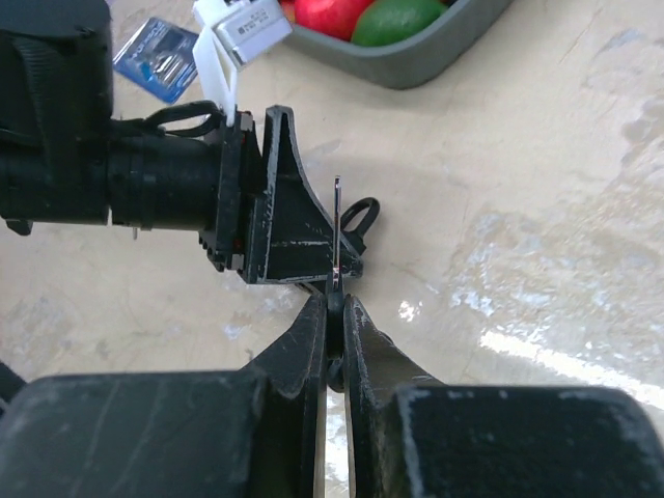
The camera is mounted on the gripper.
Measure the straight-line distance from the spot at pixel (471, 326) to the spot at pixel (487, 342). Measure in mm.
15 millimeters
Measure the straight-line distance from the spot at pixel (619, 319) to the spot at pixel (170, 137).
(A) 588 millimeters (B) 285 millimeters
(B) 285 millimeters
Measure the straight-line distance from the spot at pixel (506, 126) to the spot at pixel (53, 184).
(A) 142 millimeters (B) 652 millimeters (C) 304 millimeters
(C) 304 millimeters
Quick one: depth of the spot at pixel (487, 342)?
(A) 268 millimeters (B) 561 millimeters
(A) 268 millimeters
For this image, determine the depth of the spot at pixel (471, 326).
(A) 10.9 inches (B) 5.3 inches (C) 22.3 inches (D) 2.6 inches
(A) 10.9 inches
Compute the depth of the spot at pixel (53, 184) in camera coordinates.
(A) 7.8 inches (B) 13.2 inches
(A) 7.8 inches
